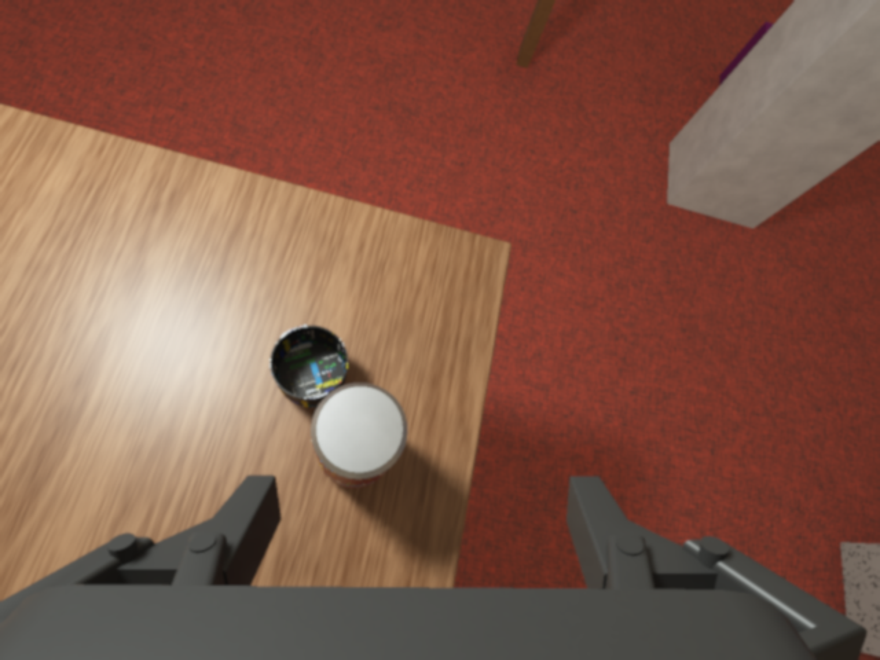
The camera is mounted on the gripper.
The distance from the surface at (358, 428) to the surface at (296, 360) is 6.1 inches.
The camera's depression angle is 68 deg.
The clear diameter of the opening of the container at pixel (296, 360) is 2.5 inches.
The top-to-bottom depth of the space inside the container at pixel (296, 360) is 1.7 inches.
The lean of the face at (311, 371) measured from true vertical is 90 deg.
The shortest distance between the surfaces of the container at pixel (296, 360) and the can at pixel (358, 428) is 0.6 inches.
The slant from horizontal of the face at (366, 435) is 0 deg.
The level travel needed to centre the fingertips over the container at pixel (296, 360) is 5.2 inches.
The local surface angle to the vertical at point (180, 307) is 90 deg.
